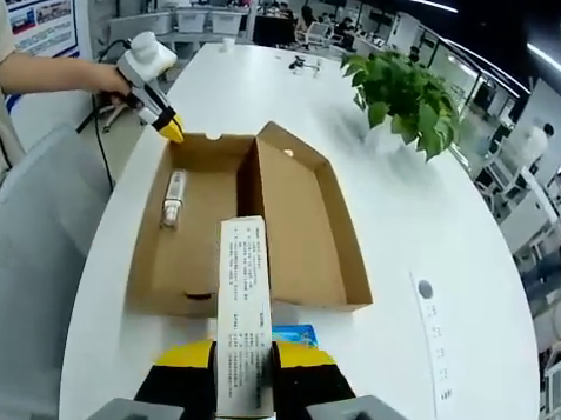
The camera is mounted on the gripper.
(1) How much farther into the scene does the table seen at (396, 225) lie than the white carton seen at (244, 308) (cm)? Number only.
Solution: 38
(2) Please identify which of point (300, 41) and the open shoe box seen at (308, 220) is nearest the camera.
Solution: open shoe box seen at (308, 220)
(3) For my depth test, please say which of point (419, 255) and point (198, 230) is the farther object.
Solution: point (419, 255)
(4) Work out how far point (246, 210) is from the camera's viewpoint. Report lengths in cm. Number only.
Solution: 41
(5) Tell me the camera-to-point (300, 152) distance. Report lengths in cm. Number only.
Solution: 47
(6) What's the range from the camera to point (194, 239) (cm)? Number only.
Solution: 36
